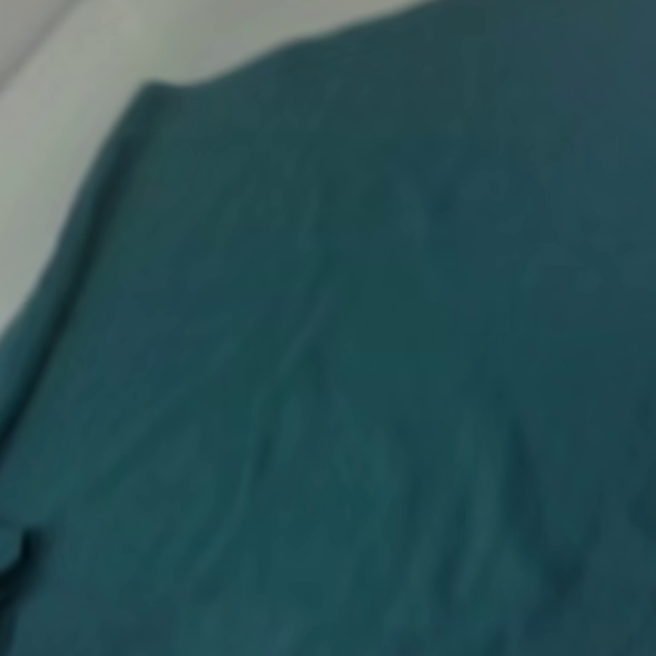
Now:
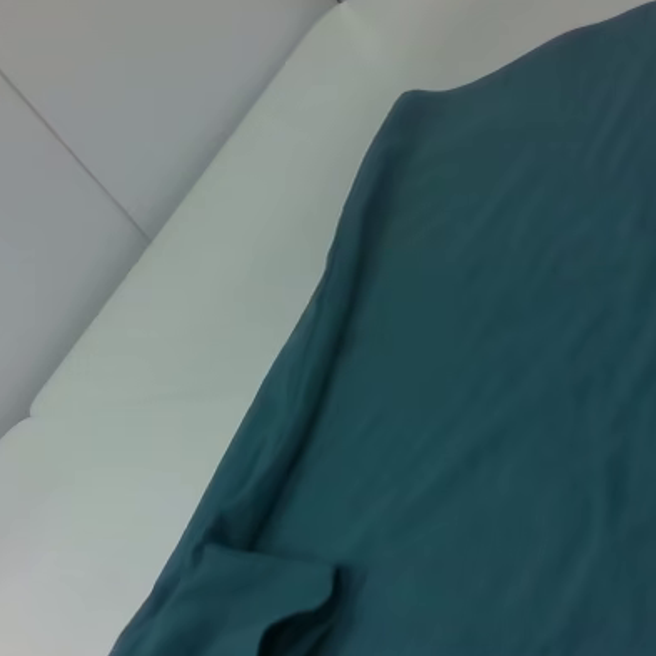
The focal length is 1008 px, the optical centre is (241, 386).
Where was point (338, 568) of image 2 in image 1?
[28, 533]
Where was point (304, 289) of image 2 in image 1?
[38, 267]
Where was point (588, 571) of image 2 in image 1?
[228, 535]
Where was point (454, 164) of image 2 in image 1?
[181, 159]
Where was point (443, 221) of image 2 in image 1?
[164, 212]
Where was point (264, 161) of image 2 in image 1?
[18, 134]
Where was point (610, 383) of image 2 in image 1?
[271, 371]
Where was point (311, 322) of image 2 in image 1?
[35, 301]
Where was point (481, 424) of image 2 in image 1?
[167, 404]
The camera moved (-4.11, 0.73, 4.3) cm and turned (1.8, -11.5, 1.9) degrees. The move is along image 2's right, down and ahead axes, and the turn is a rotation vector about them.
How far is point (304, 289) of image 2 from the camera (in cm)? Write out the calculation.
Same point in image 1: (38, 267)
Lens distortion: small
Without the rotation = (38, 267) rotated by (-1.8, 11.5, -1.9) degrees = (240, 304)
Shift in x = 240 − 304 = -64 px
Pixels from centre = 240 − 241 = -1 px
Depth = (focal length × move right − pixels from centre × move ahead) ÷ shift = (1008 × (-4.11) − (-1) × 4.3) ÷ (-64) = (-4142.88 − (-4.3)) ÷ (-64) = -4138.58 ÷ (-64) = 64.7 cm
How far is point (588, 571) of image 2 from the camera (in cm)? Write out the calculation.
Same point in image 1: (228, 535)
Lens distortion: small
Without the rotation = (228, 535) rotated by (-1.8, 11.5, -1.9) degrees = (439, 568)
Shift in x = 439 − 588 = -149 px
Pixels from centre = 439 − 241 = 198 px
Depth = (focal length × move right − pixels from centre × move ahead) ÷ shift = (1008 × (-4.11) − 198 × 4.3) ÷ (-149) = (-4142.88 − 851.4) ÷ (-149) = -4994.28 ÷ (-149) = 33.5 cm
